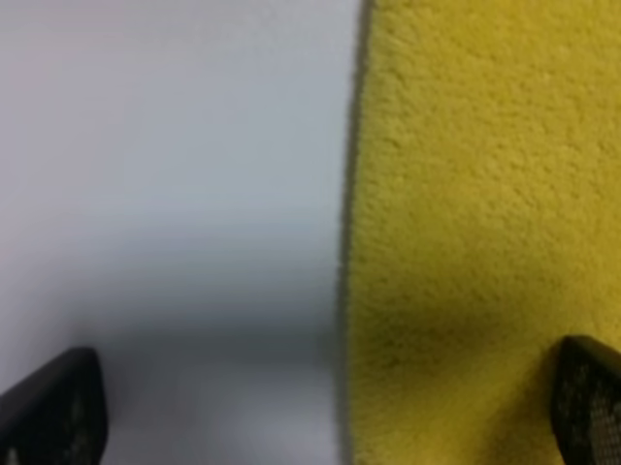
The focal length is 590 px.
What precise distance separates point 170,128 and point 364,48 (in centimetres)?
3.6

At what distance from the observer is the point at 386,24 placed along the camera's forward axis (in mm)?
99

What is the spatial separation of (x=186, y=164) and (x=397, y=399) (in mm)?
65

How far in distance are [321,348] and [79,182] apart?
5.6 cm

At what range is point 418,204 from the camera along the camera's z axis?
11.0 cm

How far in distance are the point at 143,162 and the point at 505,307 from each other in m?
0.075

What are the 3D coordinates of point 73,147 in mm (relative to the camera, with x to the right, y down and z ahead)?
(-41, -15, 103)

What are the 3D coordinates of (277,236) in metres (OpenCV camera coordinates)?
(-0.007, 0.001, 0.111)

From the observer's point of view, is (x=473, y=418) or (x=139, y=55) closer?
(x=139, y=55)

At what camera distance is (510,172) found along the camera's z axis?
10.9 cm

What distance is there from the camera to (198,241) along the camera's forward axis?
111 millimetres

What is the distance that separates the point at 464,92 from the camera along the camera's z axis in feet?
0.341

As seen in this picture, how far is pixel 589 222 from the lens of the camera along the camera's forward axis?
0.114m

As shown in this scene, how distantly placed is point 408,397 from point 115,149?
7.6cm

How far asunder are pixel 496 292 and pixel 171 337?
0.213ft

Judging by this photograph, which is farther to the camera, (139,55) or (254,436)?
(254,436)

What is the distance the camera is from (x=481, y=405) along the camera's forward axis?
0.415 feet

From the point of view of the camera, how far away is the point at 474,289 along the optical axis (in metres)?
0.117

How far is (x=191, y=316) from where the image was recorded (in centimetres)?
11.6

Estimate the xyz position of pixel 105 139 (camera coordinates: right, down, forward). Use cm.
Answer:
(-3.6, -1.6, 10.3)
